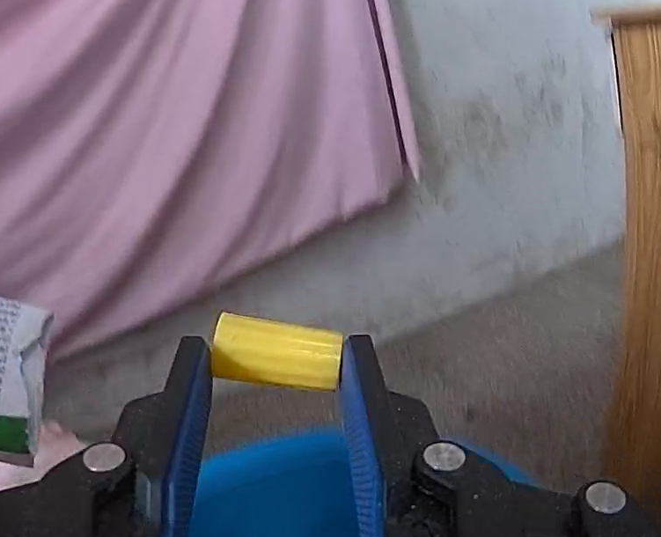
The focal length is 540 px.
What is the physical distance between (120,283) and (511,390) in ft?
2.632

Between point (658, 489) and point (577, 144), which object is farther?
point (577, 144)

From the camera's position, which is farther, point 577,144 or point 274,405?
point 577,144

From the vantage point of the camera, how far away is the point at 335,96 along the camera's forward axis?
103.9cm

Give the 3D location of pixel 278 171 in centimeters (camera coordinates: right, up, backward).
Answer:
(-10.0, 18.8, -103.2)

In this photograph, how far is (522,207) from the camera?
1.380 m

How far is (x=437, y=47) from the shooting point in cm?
116.9

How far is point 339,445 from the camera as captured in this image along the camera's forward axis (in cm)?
33.8

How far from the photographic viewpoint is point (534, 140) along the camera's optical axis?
134.3cm

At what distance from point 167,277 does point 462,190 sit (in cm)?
72.7

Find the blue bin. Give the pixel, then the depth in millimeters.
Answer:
(272, 453), 335 millimeters

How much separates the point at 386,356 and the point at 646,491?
70.2 cm

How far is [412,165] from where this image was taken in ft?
3.670

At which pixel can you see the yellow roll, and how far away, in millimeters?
[276,361], 122 millimeters

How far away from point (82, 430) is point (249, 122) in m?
0.773

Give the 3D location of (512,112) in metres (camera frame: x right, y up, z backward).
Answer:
(0.475, 0.389, -1.294)

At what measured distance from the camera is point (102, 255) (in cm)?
94.5

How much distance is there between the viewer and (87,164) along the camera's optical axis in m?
0.913

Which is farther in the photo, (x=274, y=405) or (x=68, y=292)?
(x=274, y=405)
